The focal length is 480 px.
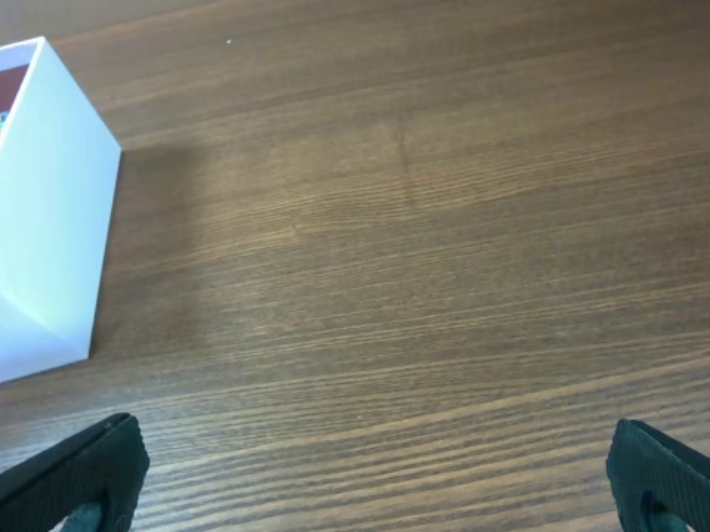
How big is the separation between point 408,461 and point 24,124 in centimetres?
26.0

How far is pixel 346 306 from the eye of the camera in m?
0.26

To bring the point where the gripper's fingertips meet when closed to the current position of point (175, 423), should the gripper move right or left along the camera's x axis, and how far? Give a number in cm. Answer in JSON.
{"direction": "left", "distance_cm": 9.0}

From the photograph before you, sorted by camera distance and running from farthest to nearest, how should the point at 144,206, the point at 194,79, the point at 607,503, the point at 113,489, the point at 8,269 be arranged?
the point at 194,79 → the point at 144,206 → the point at 8,269 → the point at 607,503 → the point at 113,489

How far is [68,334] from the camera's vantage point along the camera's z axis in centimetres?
25.1

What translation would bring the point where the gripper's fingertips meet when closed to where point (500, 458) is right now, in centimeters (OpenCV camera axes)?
(5.7, 4.6, 10.2)

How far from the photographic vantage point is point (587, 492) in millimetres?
183

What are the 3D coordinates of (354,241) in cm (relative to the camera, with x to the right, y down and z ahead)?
(0.0, -1.4, 28.4)

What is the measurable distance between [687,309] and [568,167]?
0.11 m

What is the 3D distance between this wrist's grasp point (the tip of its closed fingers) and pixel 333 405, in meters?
0.13

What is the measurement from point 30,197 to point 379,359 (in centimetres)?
19.2

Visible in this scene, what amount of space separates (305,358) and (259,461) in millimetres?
52

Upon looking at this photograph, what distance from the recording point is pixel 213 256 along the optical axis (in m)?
0.30

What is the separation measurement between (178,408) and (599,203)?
9.96 inches

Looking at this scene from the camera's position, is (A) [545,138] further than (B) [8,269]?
Yes

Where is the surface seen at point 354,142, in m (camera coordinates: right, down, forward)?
(0.000, -0.088, 0.341)

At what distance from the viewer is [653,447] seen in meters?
0.08

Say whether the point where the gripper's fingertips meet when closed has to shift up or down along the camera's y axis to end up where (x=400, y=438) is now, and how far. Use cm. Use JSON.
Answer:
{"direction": "down", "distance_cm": 4.1}

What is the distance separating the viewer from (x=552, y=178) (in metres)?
0.29

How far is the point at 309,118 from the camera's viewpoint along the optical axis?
36.8cm

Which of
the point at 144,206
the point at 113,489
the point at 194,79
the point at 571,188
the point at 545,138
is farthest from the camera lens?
the point at 194,79

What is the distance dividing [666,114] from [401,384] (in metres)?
0.26

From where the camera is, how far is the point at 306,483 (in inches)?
8.08

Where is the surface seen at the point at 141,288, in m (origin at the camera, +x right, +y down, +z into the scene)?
(-0.127, 0.014, 0.290)

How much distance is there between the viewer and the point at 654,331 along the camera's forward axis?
218mm

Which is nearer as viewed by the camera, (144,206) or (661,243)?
(661,243)

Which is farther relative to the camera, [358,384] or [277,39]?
[277,39]
